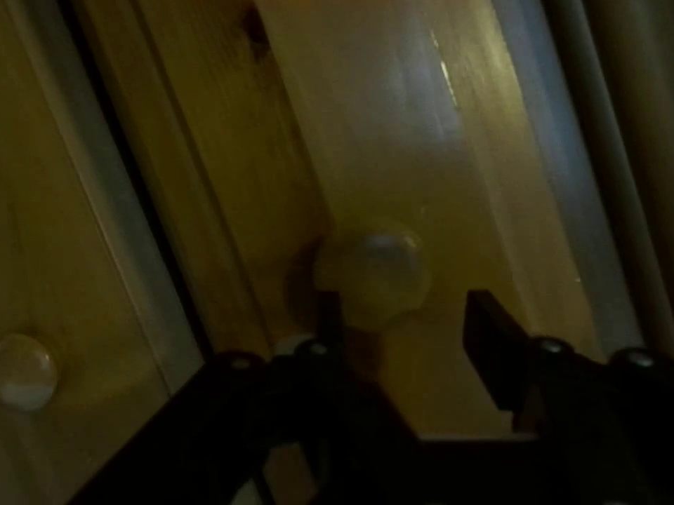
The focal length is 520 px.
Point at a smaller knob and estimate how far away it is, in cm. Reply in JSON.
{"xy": [20, 372], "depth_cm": 28.2}
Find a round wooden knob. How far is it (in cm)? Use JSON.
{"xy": [376, 270], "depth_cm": 17.7}
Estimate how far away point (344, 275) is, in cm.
17.8
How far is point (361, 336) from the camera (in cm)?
17.6
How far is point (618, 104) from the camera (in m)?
0.226
